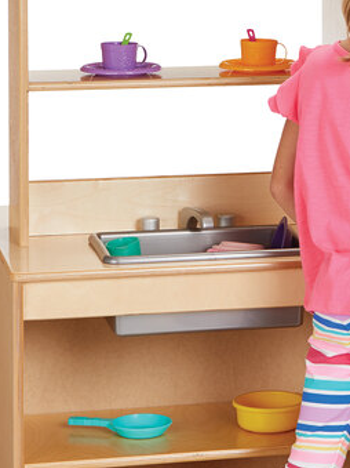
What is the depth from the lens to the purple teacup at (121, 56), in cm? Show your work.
Edges: (101, 56), (147, 56)
Real span across the line of sight: about 10.5 cm
Apparent span = 147 - 101 = 46 px
Focal length: about 1780 px
Depth = focal length * real span / apparent span = 1780 * 10.5 / 46 = 406.3 cm
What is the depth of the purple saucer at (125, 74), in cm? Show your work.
Edges: (80, 70), (161, 70)
Real span across the line of sight: about 18.8 cm
Apparent span = 161 - 80 = 81 px
Depth = focal length * real span / apparent span = 1780 * 18.8 / 81 = 413.1 cm
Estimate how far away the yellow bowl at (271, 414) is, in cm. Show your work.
Edges: (232, 406), (300, 406)
Real span across the line of sight: about 15.7 cm
Apparent span = 300 - 232 = 68 px
Depth = focal length * real span / apparent span = 1780 * 15.7 / 68 = 411.0 cm
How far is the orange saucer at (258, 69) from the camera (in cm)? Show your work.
Edges: (218, 66), (290, 66)
Real span across the line of sight: about 17.1 cm
Apparent span = 290 - 218 = 72 px
Depth = focal length * real span / apparent span = 1780 * 17.1 / 72 = 422.8 cm
